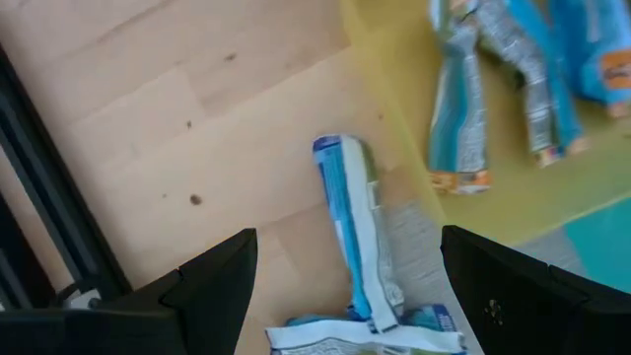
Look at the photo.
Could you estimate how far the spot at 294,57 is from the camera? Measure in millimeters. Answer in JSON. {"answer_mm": 228}
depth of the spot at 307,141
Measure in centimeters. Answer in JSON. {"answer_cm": 23}
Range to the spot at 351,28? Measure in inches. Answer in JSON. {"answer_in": 9}
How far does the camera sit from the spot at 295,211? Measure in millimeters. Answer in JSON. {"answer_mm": 233}
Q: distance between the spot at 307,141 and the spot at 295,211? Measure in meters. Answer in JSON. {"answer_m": 0.05}
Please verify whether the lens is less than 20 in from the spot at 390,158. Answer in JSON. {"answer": true}
